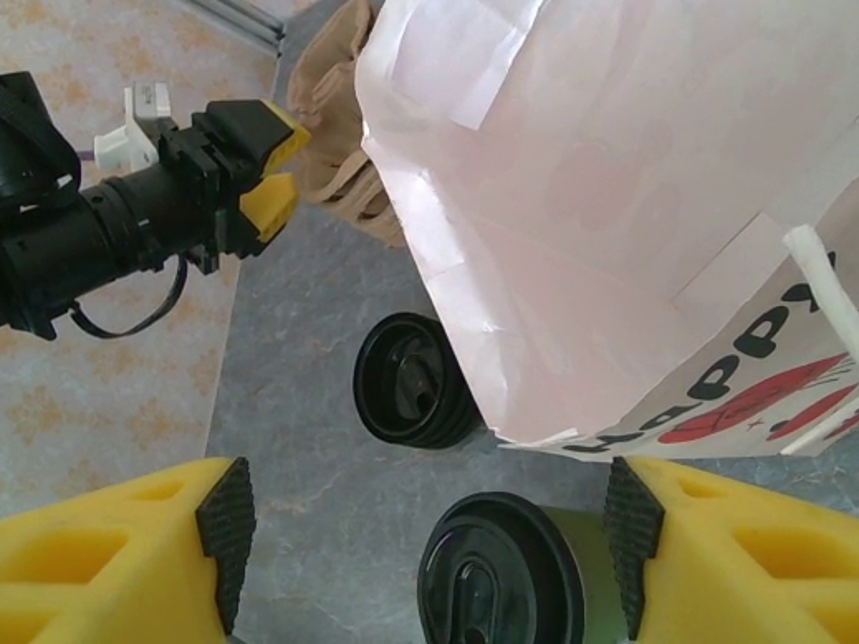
Prompt: Which way, left or right, should the view swing so the shot moves off the brown cup carrier and onto the round black plastic lid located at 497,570?
A) right
B) left
Response: A

Prompt: If the photo were read like a map with north at the top, which of the round black plastic lid or the brown cup carrier would be further south?
A) the round black plastic lid
B) the brown cup carrier
Response: A

Prompt: If the brown cup carrier and the round black plastic lid swapped places, would the brown cup carrier end up closer to the camera than it is now?
A) yes
B) no
Response: A

Prompt: If this picture were rotated 90 degrees counterclockwise, which of the brown cup carrier or the round black plastic lid would be further left?
A) the brown cup carrier
B) the round black plastic lid
Response: A

Prompt: To move the view from the brown cup carrier over to the round black plastic lid, should the frame pan left or right?
A) right
B) left
Response: A

Prompt: If the camera wanted to lean toward the paper bag located at 647,60, which way would it lean, left or right?
A) left
B) right
Response: B

